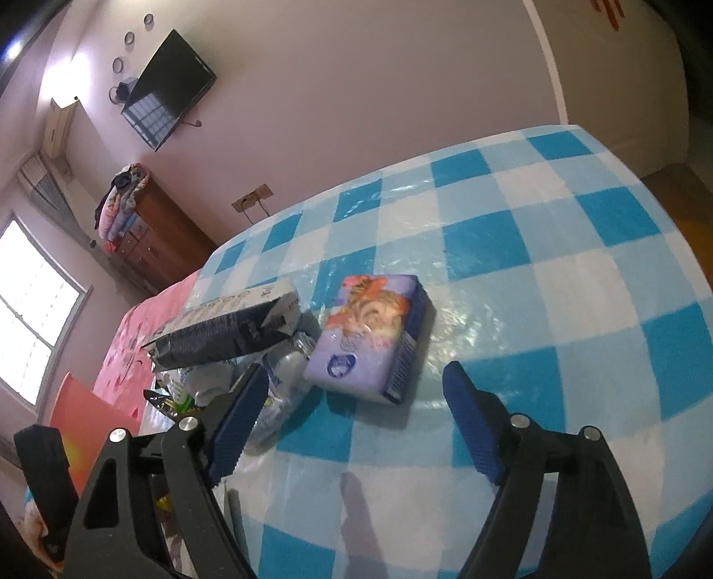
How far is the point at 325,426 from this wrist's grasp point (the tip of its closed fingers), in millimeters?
53

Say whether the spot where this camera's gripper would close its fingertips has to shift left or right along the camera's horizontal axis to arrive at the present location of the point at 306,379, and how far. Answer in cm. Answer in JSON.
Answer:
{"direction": "left", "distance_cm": 3.2}

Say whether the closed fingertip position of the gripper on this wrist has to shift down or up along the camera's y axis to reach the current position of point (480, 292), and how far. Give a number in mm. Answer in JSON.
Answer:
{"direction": "up", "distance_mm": 38}

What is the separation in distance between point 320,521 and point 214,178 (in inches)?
72.06

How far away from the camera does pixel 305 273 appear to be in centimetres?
25.5

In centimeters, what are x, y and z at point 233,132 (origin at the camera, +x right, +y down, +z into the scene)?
(-67.8, -87.4, 117.8)

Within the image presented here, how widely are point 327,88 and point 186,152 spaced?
3.266ft

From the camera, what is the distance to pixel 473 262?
0.168m

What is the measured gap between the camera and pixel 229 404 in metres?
0.083

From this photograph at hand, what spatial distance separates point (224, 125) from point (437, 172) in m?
1.437

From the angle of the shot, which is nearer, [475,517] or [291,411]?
[475,517]

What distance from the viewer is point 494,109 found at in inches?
34.53

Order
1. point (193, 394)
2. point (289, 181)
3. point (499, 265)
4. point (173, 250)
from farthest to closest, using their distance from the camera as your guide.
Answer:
1. point (173, 250)
2. point (289, 181)
3. point (193, 394)
4. point (499, 265)

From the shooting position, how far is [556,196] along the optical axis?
15.9 centimetres

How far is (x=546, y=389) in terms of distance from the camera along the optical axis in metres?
0.103

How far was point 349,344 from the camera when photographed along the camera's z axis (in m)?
0.146

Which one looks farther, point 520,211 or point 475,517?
point 520,211

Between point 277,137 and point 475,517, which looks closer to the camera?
point 475,517

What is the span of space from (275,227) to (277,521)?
1.118 feet

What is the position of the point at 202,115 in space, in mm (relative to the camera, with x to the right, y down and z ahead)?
(-860, -981, 1076)

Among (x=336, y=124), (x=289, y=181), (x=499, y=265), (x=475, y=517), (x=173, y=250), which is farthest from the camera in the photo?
(x=173, y=250)

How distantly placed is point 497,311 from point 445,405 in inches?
2.35

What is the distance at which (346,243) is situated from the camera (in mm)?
250

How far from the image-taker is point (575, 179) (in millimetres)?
157

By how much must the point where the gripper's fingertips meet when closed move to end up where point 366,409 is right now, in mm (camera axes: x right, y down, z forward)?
(3, 28, 18)

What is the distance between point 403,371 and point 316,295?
0.112 m

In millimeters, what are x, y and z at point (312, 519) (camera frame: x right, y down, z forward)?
(-27, 129, 116)
